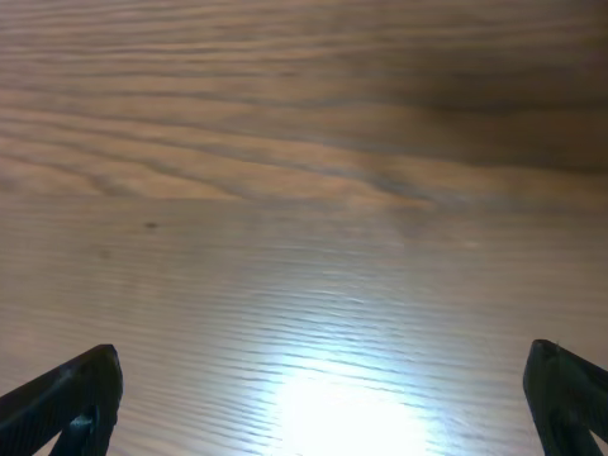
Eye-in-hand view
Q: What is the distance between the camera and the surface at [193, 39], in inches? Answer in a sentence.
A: Looking through the camera, the surface at [193, 39] is about 9.4 inches away.
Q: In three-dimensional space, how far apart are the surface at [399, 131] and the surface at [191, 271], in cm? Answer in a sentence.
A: The distance from the surface at [399, 131] to the surface at [191, 271] is 13.8 centimeters.
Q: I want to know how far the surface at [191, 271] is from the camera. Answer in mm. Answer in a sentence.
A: The surface at [191, 271] is at a depth of 238 millimeters.
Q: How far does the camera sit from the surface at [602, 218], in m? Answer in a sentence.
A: The range from the camera to the surface at [602, 218] is 0.175 meters.
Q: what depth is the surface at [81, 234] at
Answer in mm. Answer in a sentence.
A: In camera coordinates, the surface at [81, 234] has a depth of 263 millimeters.
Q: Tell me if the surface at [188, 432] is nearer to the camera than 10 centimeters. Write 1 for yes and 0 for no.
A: 0
